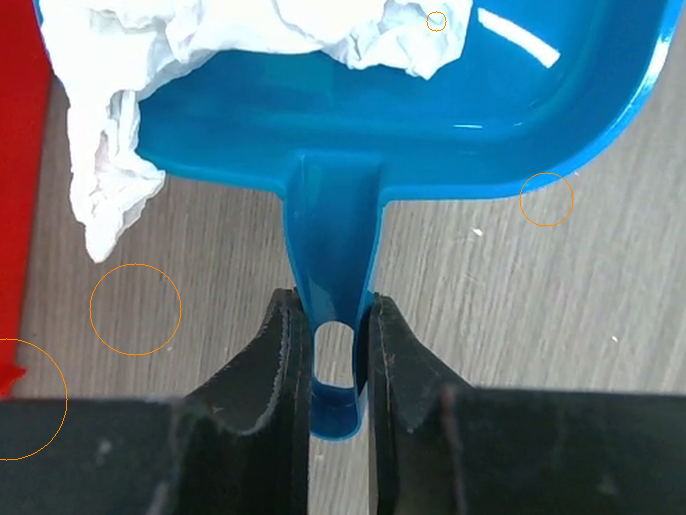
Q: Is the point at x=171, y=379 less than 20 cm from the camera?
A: no
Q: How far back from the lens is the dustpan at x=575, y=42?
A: 10.6 cm from the camera.
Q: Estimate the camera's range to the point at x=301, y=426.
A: The depth is 8.2 cm.
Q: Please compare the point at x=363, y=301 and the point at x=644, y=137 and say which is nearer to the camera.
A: the point at x=363, y=301
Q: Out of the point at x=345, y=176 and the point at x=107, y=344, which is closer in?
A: I'd say the point at x=345, y=176.
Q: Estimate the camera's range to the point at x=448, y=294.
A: Around 23.7 cm.
